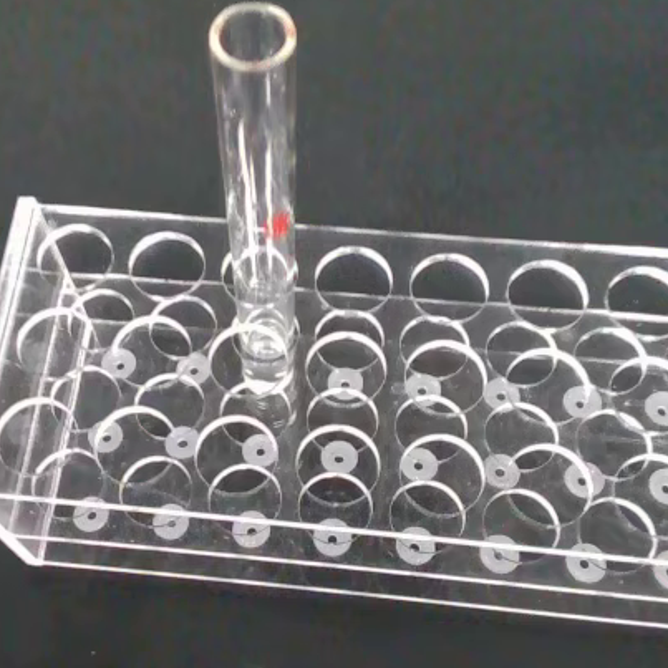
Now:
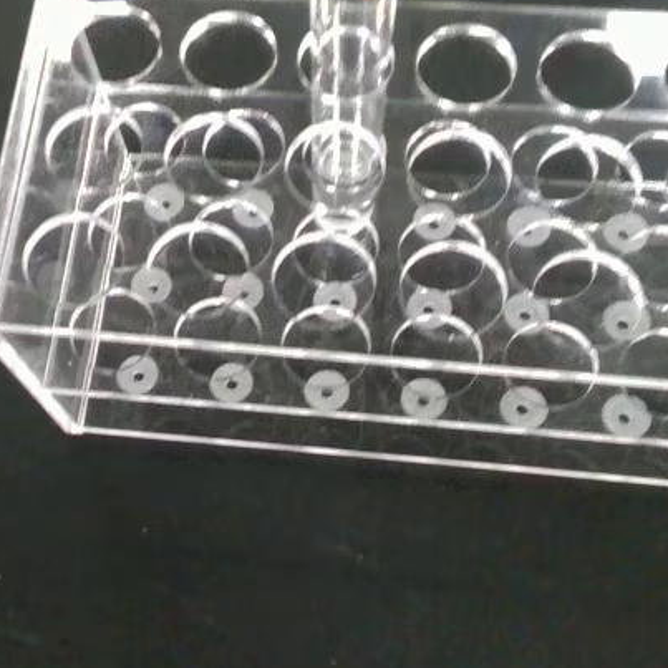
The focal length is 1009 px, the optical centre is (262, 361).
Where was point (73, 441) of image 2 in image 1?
[34, 571]
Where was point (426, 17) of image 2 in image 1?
[323, 239]
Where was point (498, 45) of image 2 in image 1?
[380, 262]
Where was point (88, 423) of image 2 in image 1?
[47, 558]
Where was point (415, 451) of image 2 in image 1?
[326, 584]
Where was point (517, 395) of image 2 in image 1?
[410, 534]
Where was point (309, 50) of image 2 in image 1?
[230, 265]
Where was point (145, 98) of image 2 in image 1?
[101, 295]
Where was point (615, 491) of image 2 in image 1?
[493, 620]
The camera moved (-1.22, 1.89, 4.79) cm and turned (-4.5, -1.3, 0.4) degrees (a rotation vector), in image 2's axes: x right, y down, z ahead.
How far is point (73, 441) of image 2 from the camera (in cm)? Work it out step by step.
In image 1: (34, 571)
Lens distortion: small
Without the rotation = (34, 571) rotated by (4.5, 1.3, -0.4) degrees = (62, 490)
Disparity in y = 490 - 441 = 49 px
Pixels from centre = 490 - 361 = 129 px
Depth = (focal length * move down - pixels from centre * move ahead) / disparity = (1009 * 1.89 - 129 * 4.79) / 49 = (1907.01 - 617.91) / 49 = 1289.1 / 49 = 26.3 cm
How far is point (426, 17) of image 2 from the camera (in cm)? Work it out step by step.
In image 1: (323, 239)
Lens distortion: small
Without the rotation = (323, 239) rotated by (4.5, 1.3, -0.4) degrees = (346, 157)
Disparity in y = 157 - 17 = 140 px
Pixels from centre = 157 - 361 = -204 px
Depth = (focal length * move down - pixels from centre * move ahead) / disparity = (1009 * 1.89 - (-204) * 4.79) / 140 = (1907.01 - (-977.16)) / 140 = 2884.17 / 140 = 20.6 cm
